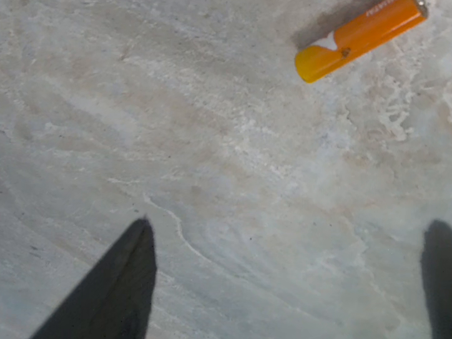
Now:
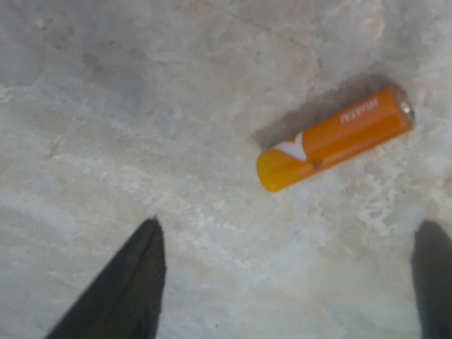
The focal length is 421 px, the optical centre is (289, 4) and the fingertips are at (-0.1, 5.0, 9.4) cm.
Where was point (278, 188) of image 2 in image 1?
[314, 79]
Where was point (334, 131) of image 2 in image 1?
[361, 24]
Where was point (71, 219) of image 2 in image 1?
[133, 123]
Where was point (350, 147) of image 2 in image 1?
[375, 37]
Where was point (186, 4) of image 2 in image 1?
out of view
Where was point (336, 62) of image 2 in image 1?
out of view
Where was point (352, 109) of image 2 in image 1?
[375, 6]
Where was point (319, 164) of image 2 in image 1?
[348, 54]
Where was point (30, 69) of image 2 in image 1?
out of view
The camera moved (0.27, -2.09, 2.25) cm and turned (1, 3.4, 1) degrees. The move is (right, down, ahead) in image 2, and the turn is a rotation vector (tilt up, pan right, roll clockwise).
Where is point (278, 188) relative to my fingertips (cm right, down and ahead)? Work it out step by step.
In image 1: (314, 79)
Lens distortion: small
Corrected for the turn = (314, 79) rotated by (-1, -3.4, -1) degrees = (290, 86)
Shift in y = 86 − 188 = -102 px
Pixels from centre = 86 − 4 = 82 px
Depth = (focal length × move down − pixels from centre × move ahead) / shift = (421 × (-2.09) − 82 × 2.25) / (-102) = (-879.89 − 184.5) / (-102) = -1064.39 / (-102) = 10.4 cm
Right of the camera ≈ -0.3 cm
Down from the camera ≈ 4.3 cm
Offset = (right, down, depth) − fingertips = (-0.3, 4.3, 10.4) − (-0.1, 5.0, 9.4) = (-0.2, -0.7, 1.0) cm
Between the fingers? maybe
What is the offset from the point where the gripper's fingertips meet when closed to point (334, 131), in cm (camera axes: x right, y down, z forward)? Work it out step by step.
In image 1: (361, 24)
Lens distortion: small
Corrected for the turn = (361, 24) rotated by (-1, -3.4, -1) degrees = (336, 30)
Shift in y = 30 − 131 = -101 px
Pixels from centre = 30 − 4 = 26 px
Depth = (focal length × move down − pixels from centre × move ahead) / shift = (421 × (-2.09) − 26 × 2.25) / (-101) = (-879.89 − 58.5) / (-101) = -938.39 / (-101) = 9.3 cm
Right of the camera ≈ 1.0 cm
Down from the camera ≈ 2.6 cm
Offset = (right, down, depth) − fingertips = (1.0, 2.6, 9.3) − (-0.1, 5.0, 9.4) = (1.1, -2.4, -0.1) cm
Between the fingers? no
